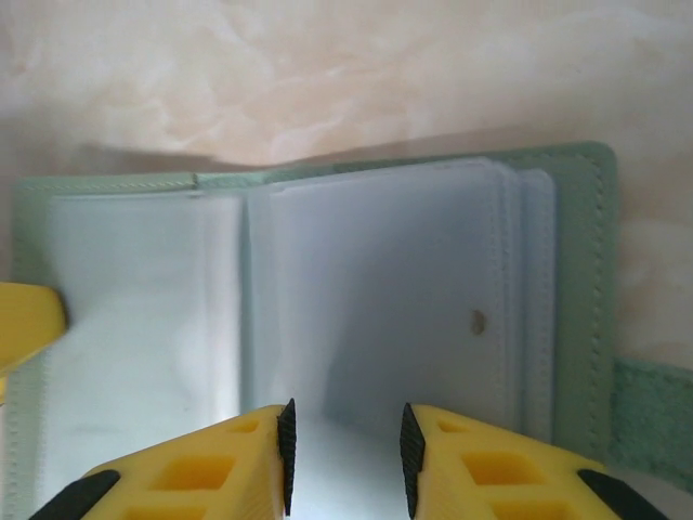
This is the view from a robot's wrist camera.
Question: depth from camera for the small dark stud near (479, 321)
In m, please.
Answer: 0.087 m

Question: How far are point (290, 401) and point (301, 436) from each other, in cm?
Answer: 1.1 cm

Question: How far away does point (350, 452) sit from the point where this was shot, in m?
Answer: 0.099 m

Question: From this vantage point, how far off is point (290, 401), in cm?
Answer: 10.0 cm

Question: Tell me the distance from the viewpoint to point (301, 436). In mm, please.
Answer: 105 mm

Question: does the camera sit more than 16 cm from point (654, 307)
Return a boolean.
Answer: false

